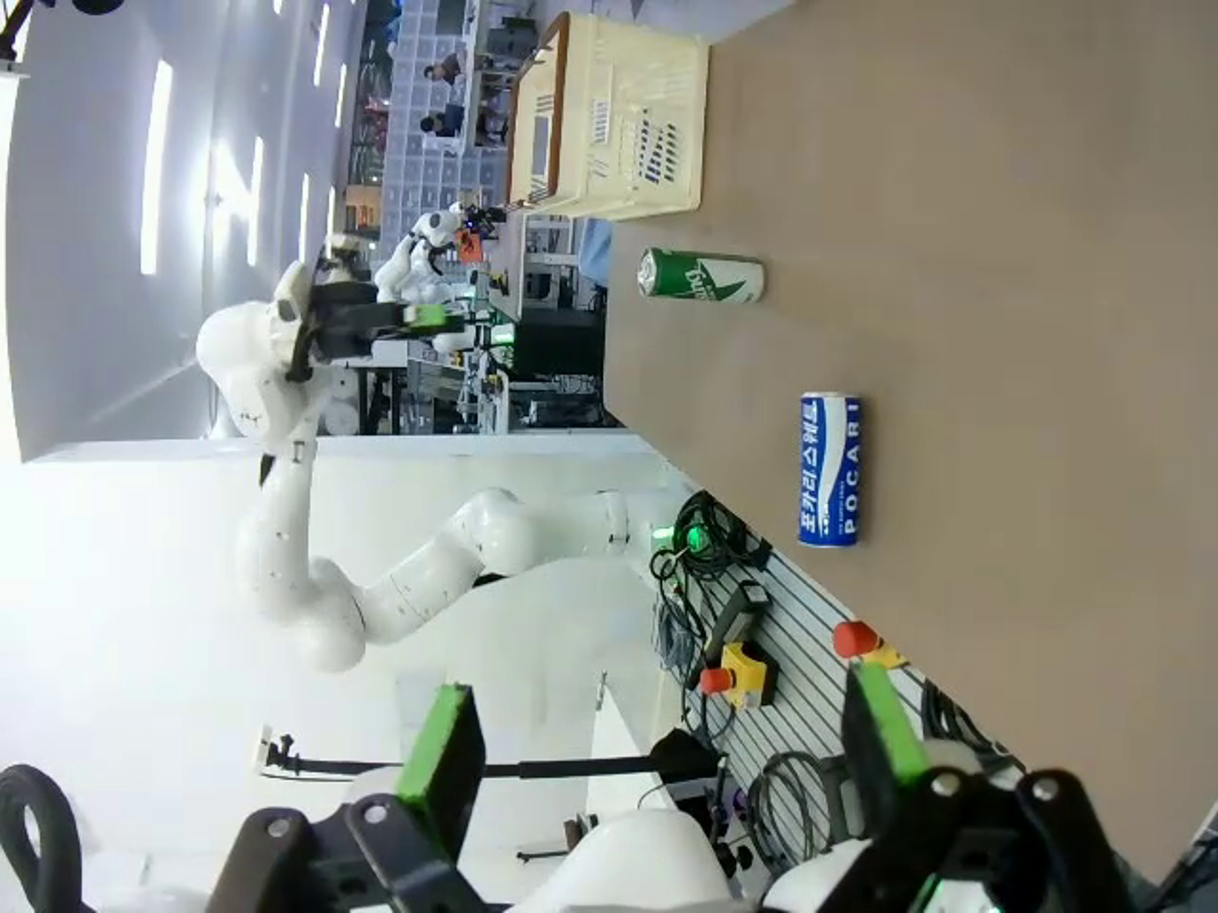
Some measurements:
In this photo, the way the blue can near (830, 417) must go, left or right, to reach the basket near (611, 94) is left.
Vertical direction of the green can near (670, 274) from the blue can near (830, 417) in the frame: up
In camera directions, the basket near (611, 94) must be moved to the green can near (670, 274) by 6.3 cm right, 26.9 cm down and 7.2 cm back.
